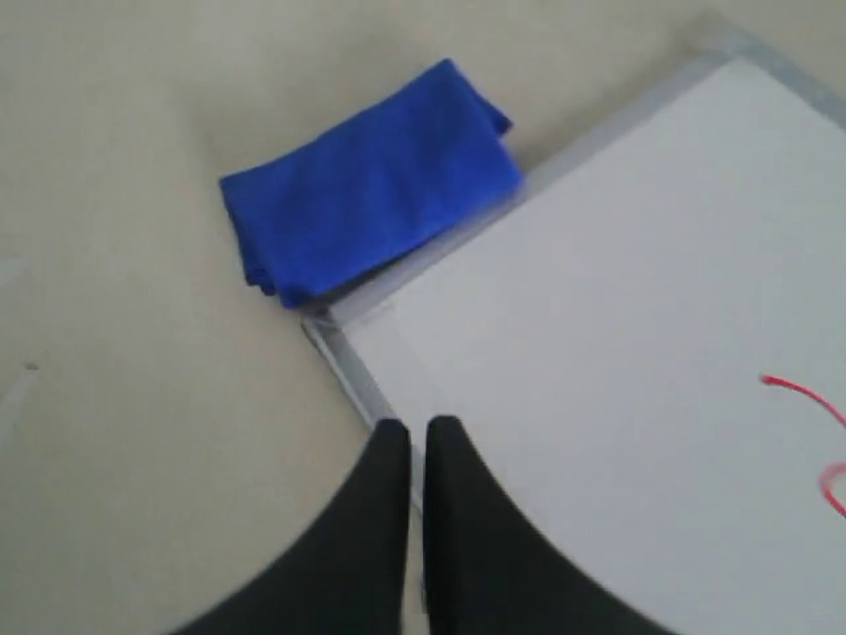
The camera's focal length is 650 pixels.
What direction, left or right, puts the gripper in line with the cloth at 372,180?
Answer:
left
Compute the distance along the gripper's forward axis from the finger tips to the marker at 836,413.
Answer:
about 14.3 centimeters
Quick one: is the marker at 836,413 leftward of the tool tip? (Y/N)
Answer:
N
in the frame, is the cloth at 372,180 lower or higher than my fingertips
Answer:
higher
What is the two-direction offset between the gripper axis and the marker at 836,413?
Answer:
right 18.0 centimeters, down 7.6 centimeters
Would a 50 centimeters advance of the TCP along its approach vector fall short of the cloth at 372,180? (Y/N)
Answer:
N
